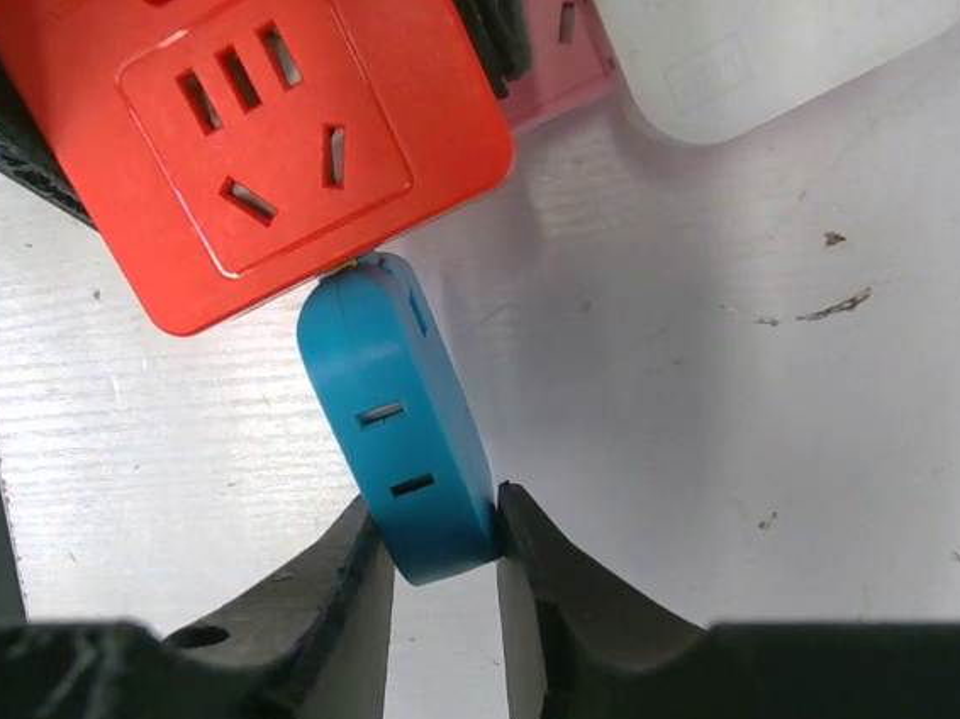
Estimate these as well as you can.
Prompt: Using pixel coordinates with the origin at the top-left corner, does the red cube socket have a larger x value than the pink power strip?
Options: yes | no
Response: no

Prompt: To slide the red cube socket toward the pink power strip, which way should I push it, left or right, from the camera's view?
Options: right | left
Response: right

